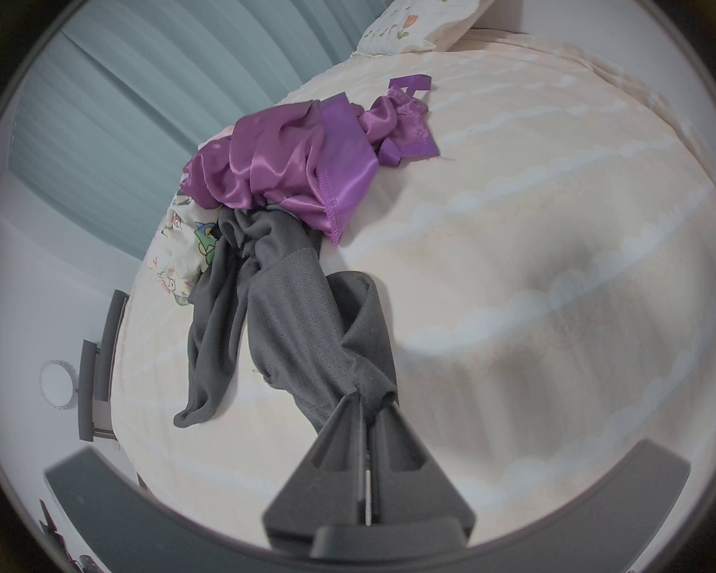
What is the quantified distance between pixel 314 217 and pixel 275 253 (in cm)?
3.6

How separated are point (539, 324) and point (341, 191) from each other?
0.130 meters

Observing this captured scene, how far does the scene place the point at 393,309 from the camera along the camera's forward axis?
0.362 ft

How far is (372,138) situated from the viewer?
0.139m

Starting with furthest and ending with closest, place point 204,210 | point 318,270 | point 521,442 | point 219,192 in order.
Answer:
point 204,210 → point 219,192 → point 318,270 → point 521,442

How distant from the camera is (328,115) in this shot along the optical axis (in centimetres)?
13.7

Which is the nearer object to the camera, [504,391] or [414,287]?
[504,391]

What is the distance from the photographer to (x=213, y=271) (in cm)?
16.8

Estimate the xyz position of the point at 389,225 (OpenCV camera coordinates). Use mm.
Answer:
(22, -42, 134)

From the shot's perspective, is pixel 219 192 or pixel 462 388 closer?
pixel 462 388

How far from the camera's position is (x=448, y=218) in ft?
0.383

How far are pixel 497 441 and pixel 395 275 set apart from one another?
0.101m

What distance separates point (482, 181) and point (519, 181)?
0.026 metres

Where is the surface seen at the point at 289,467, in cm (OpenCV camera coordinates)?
(-4.5, 11.8, 9.9)

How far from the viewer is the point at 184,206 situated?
6.37 inches

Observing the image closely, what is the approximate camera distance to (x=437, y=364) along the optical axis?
0.089 m

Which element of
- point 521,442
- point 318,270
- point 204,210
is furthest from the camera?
point 204,210

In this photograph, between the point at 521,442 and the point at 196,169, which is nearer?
the point at 521,442

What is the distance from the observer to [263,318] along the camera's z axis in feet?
0.376

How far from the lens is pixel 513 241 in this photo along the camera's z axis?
0.093m

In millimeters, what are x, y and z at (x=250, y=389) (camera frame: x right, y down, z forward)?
(-85, 80, 136)

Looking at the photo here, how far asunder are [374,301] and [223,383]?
14.7 centimetres

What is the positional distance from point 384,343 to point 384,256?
54mm
